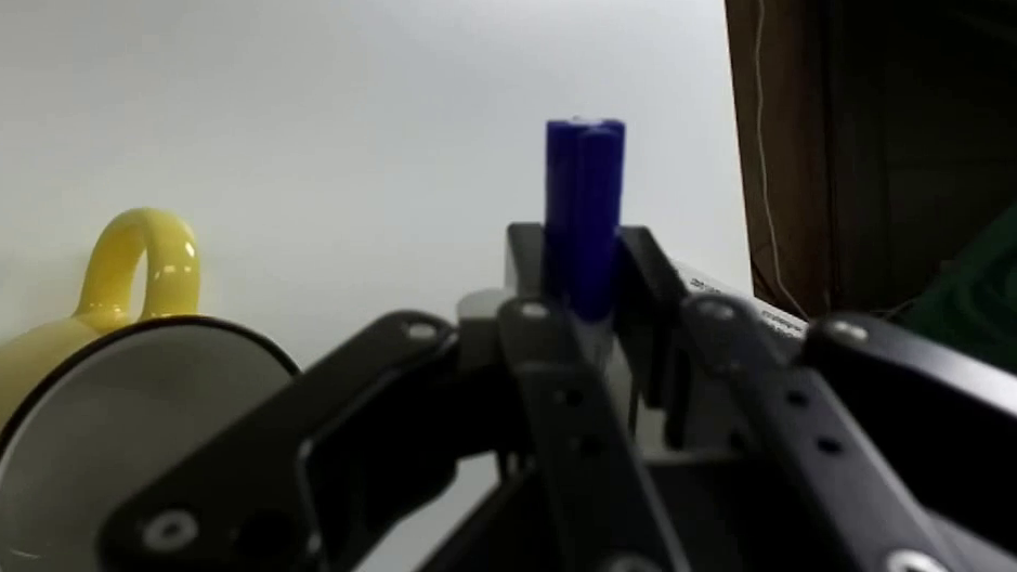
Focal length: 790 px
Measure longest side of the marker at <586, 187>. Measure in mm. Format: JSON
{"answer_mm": 37}

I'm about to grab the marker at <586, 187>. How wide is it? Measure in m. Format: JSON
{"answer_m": 0.014}

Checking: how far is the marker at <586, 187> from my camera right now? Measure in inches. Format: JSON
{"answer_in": 5.7}

